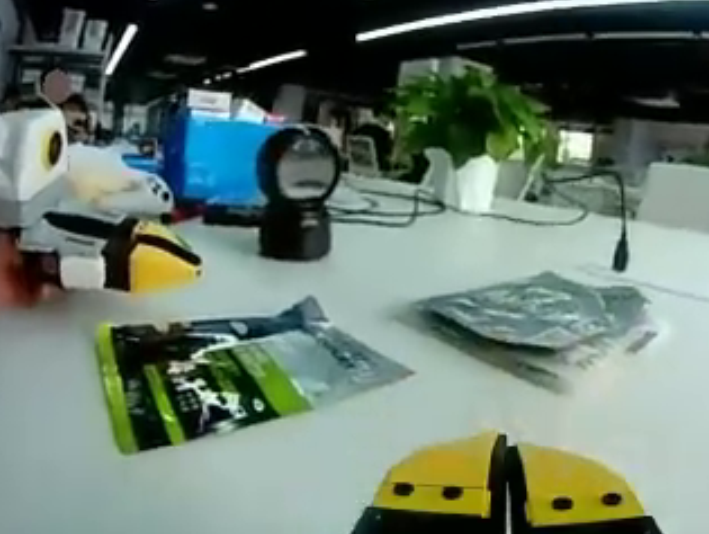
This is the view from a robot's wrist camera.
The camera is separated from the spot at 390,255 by 53.7 centimetres.
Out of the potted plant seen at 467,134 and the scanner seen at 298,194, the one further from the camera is the potted plant.
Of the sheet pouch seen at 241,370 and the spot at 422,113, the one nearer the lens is the sheet pouch seen at 241,370.
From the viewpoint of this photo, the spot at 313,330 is 30.3 centimetres away.
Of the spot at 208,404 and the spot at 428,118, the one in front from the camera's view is the spot at 208,404.
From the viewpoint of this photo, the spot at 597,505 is 7.3 centimetres away.
